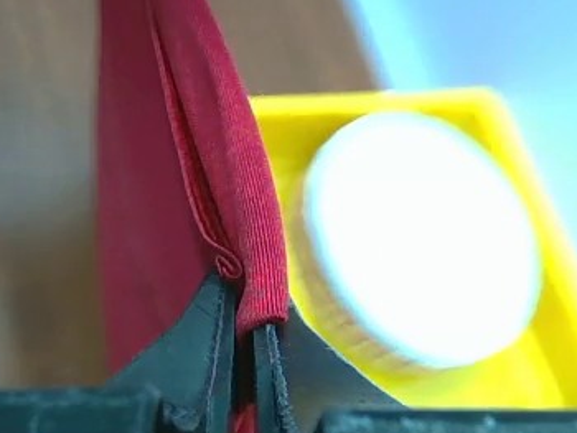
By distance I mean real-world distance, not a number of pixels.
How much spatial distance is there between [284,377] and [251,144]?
0.063 metres

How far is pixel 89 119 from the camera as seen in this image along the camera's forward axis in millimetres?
426

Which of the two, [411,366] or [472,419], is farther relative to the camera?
[411,366]

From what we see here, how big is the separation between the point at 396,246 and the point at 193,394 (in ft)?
1.156

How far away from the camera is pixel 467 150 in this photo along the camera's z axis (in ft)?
1.581

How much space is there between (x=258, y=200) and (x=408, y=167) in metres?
0.335

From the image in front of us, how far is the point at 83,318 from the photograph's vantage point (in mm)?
372

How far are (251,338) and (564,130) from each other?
0.438 metres

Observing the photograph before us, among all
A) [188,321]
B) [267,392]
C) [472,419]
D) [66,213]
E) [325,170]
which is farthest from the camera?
[325,170]

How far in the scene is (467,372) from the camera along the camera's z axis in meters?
0.469

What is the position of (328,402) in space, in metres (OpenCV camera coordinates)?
(0.005, 0.022, 0.078)

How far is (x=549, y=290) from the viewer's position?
493mm

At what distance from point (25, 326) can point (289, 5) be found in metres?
0.348

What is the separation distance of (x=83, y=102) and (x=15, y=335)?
163 mm

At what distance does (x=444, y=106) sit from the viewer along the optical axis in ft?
1.653

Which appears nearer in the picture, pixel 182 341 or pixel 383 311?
pixel 182 341

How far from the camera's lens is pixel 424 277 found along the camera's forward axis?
1.383 ft

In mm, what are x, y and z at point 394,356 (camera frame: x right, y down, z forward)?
(66, 87, 410)

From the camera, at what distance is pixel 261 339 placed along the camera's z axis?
0.333ft

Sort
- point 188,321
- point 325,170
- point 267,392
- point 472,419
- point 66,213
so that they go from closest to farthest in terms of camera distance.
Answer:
point 472,419, point 267,392, point 188,321, point 66,213, point 325,170

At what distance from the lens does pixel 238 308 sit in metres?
0.117

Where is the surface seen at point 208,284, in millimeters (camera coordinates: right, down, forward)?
(-16, 14, 132)

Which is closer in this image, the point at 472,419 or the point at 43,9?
the point at 472,419
